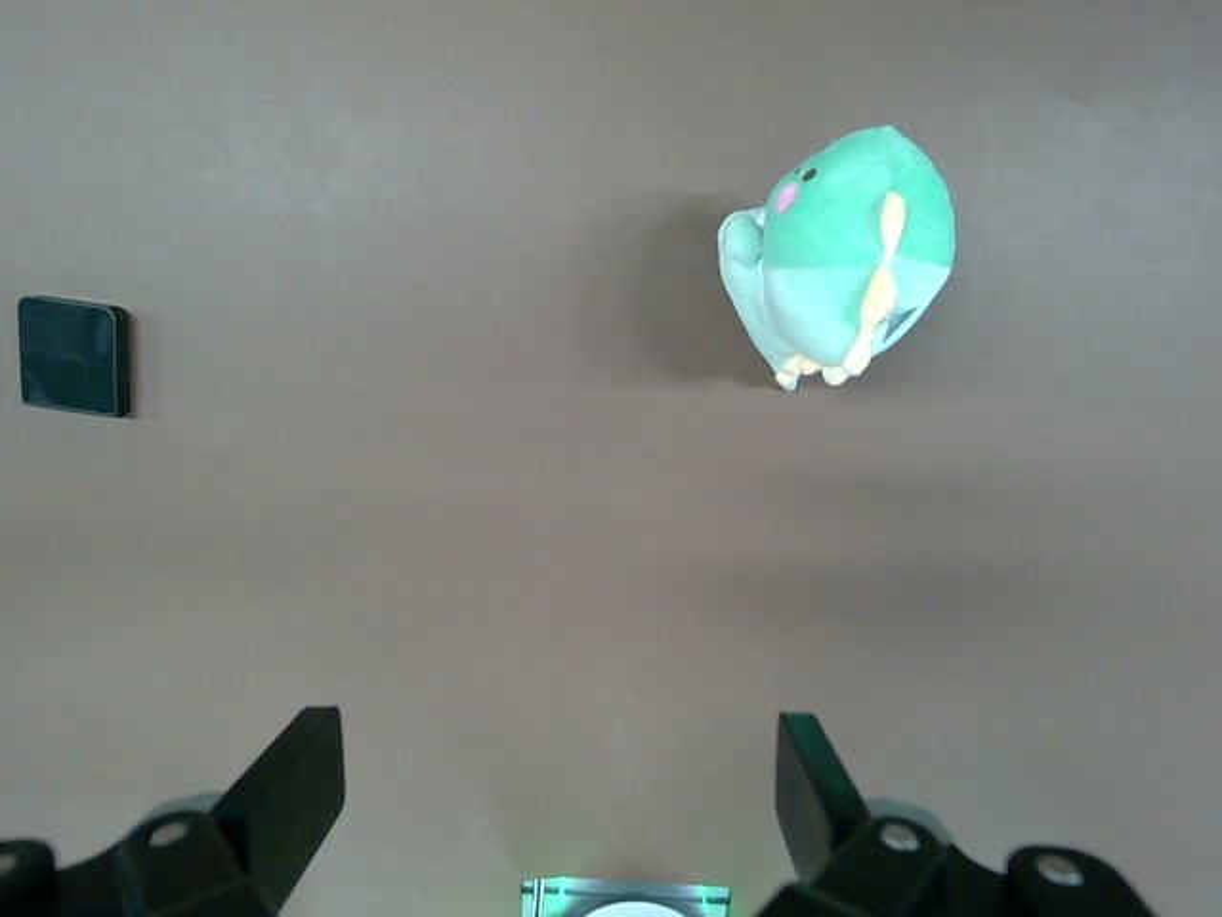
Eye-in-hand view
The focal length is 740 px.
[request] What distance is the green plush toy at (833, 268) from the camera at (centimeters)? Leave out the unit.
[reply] 38.8
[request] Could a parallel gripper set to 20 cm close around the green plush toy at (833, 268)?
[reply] yes
